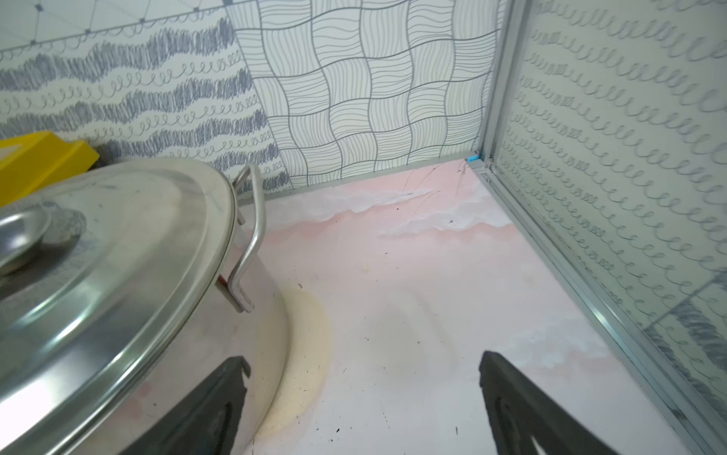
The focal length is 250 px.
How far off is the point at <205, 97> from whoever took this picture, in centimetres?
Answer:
38.6 cm
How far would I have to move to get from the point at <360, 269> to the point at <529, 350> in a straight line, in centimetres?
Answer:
20.3 cm
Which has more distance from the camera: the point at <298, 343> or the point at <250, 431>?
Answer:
The point at <298, 343>
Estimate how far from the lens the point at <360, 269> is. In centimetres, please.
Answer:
34.6 cm
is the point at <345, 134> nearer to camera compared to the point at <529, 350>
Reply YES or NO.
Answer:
NO
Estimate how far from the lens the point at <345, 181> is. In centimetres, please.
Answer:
50.5 cm
